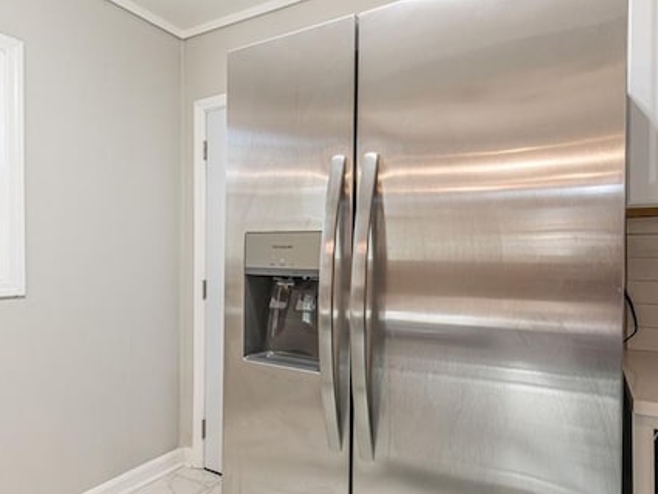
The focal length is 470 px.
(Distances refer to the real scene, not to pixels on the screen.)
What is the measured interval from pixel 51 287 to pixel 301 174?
1464mm

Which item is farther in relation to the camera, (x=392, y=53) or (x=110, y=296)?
(x=110, y=296)

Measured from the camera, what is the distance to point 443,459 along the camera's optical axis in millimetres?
1103

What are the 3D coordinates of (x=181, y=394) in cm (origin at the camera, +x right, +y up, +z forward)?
(-88, -88, 273)

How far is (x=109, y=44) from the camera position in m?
2.37

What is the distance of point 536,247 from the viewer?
1.02m

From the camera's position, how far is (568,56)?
1.01 metres

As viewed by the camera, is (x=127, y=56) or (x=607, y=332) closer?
(x=607, y=332)

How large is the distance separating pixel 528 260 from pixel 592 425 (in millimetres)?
363

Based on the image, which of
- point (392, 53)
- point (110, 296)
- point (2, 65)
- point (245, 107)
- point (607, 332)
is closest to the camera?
point (607, 332)

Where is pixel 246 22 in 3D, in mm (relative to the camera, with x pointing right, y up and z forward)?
(-447, 1217, 2582)

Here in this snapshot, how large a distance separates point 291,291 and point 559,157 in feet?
2.74

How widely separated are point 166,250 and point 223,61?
111 cm

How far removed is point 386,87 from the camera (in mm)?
1216

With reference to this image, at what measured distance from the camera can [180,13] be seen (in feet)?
8.43

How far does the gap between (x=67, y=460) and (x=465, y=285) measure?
6.78ft

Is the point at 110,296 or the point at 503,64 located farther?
the point at 110,296

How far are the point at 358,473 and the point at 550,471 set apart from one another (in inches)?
18.5

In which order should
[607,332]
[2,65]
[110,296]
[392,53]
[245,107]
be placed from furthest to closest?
[110,296] > [2,65] > [245,107] > [392,53] > [607,332]

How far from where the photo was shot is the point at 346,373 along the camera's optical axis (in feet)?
3.97

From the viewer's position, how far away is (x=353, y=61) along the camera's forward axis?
1272 millimetres

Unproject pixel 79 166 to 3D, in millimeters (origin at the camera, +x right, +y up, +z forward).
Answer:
(-1184, 380, 2219)

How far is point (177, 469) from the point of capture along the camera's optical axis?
2.64 metres
